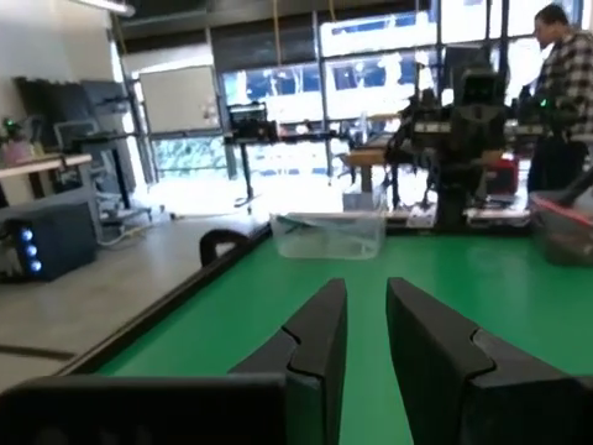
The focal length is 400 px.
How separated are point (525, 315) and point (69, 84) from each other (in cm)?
495.3

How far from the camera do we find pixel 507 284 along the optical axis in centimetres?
52.0

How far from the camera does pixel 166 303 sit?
1.820ft

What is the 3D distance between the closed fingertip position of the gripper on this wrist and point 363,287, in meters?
0.468

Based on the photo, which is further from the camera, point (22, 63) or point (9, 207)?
point (22, 63)

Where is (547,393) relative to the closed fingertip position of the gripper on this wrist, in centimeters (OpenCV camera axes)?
(0.6, -0.3, -7.0)

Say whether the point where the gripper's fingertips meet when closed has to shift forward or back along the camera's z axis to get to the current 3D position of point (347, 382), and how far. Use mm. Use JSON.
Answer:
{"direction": "forward", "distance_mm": 263}

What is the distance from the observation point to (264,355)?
6.5 cm

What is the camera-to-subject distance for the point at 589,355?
360mm

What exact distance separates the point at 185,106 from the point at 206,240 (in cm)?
434.7

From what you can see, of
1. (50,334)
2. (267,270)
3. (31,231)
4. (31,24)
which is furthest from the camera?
(31,24)

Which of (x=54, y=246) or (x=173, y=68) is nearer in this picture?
(x=54, y=246)

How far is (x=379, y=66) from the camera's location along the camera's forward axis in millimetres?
4077

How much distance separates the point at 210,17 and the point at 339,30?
1.493 meters

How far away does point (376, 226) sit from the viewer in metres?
0.666

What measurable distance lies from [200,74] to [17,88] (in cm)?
173.8

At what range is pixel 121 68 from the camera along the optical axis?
16.249ft

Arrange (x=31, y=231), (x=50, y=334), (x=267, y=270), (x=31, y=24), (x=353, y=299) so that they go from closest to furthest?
(x=353, y=299)
(x=267, y=270)
(x=50, y=334)
(x=31, y=231)
(x=31, y=24)

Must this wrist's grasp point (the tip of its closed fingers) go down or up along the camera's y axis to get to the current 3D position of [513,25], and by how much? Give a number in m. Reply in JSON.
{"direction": "up", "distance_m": 1.839}

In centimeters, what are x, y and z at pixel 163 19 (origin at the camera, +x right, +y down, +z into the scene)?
(-152.1, -234.4, 474.4)

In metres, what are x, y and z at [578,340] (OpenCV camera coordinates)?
(0.289, 0.121, 0.383)

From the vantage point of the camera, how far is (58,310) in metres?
2.725

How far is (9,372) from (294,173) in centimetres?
307.8

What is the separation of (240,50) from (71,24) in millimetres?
1857

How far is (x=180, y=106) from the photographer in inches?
187.65

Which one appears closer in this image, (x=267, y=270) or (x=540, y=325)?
(x=540, y=325)

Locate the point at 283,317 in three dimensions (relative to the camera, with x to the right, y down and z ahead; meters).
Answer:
(-0.015, 0.120, 0.508)
